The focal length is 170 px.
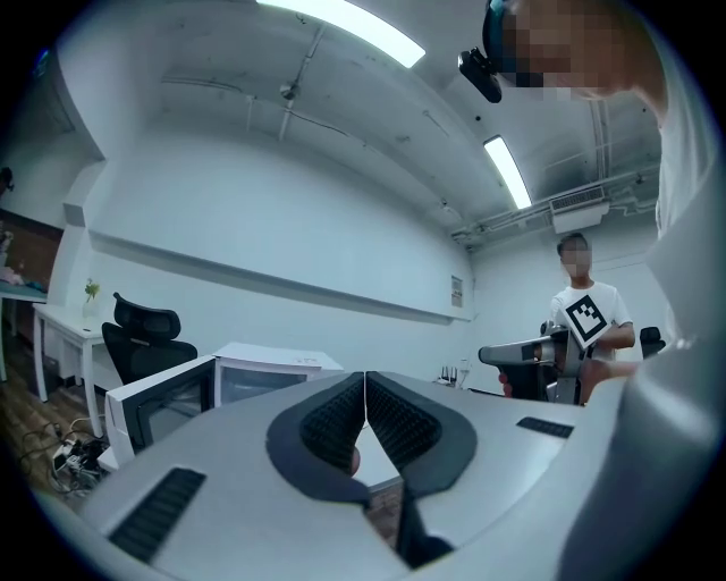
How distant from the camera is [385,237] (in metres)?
2.077

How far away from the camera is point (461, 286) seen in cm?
291.1

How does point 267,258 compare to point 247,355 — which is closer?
point 247,355

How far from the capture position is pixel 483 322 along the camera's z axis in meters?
2.849

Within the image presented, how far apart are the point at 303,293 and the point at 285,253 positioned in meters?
0.418

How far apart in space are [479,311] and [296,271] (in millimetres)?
3290

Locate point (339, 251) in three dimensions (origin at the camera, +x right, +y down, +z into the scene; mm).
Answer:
(-241, -401, 1730)

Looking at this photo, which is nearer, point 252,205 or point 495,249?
point 252,205

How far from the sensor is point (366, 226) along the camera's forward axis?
6.408 ft

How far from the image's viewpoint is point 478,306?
3.006 metres

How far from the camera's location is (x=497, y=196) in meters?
2.071

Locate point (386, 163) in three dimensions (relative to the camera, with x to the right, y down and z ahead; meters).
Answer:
(0.289, -1.583, 1.851)

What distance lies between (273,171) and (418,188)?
184.9 centimetres

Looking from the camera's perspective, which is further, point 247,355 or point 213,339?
point 213,339

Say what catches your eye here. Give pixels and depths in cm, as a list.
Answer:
- microwave (255, 376): 65.3 cm

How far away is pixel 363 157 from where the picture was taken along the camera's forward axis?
1.784 meters

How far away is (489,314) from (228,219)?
403.4 centimetres

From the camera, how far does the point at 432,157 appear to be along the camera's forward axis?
5.794ft
